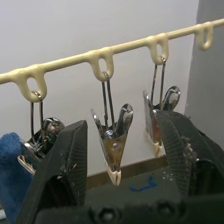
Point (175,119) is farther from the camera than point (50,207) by 22 millimeters.
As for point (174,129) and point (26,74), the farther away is point (26,74).
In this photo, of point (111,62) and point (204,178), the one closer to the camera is point (204,178).
